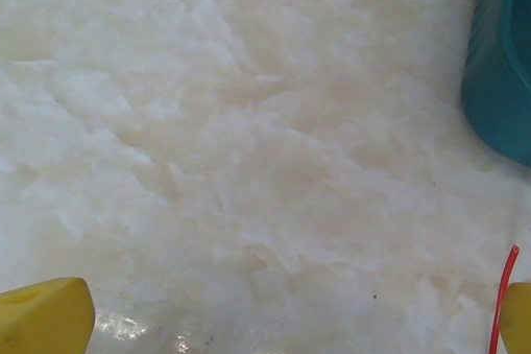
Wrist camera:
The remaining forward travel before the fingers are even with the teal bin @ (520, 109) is 122 millimetres.
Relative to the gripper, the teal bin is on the right.
